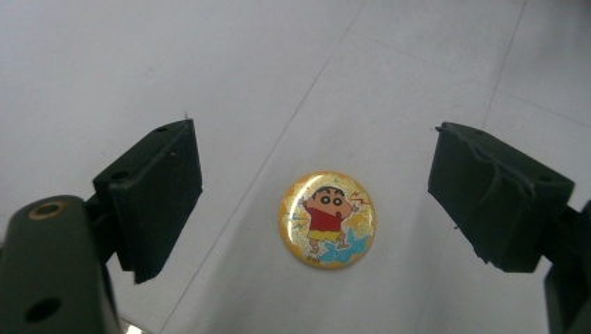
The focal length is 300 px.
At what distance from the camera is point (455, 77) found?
6.91 inches

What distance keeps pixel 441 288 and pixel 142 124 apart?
16.5 centimetres

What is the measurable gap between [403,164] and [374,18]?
10.2 cm

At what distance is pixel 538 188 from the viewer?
63mm

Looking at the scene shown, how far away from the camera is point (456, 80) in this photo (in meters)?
0.175

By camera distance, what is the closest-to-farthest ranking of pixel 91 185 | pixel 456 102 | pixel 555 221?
1. pixel 555 221
2. pixel 91 185
3. pixel 456 102

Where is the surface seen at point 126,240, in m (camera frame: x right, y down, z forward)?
(-0.039, 0.017, 0.069)

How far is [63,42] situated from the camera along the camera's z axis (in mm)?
180

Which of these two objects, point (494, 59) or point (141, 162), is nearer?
point (141, 162)

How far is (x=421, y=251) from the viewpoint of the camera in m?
0.137

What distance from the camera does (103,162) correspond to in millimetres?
151

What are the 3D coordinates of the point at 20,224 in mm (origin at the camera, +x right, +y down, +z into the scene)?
(-55, 12, 60)

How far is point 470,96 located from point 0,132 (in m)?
0.254

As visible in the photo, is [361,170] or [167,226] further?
[361,170]

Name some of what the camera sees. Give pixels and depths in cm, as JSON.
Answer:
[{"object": "round yellow cartoon badge", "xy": [328, 217], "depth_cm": 13.5}]

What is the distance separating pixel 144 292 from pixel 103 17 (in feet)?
0.556

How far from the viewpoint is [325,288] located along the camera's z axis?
5.12 inches

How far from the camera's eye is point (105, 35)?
7.20 inches
